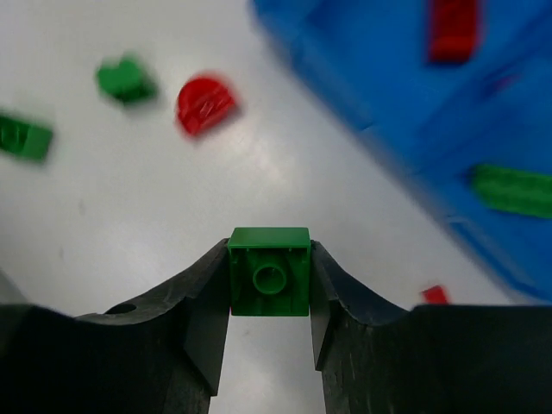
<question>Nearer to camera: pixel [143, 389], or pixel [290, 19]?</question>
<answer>pixel [143, 389]</answer>
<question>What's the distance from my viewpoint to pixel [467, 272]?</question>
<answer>around 26.5 cm</answer>
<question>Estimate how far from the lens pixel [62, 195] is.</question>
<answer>around 27.1 cm</answer>
